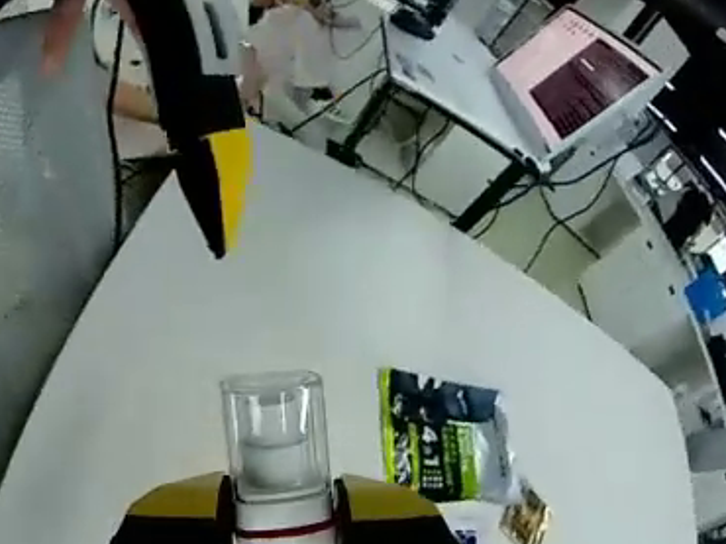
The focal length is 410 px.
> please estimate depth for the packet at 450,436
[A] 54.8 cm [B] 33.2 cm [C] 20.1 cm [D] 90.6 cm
B
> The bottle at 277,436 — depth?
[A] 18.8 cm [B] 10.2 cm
B
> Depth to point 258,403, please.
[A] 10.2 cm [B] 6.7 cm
A
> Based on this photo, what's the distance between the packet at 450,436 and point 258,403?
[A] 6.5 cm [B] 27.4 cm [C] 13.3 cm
B
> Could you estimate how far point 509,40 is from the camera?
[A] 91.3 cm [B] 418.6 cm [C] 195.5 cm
B
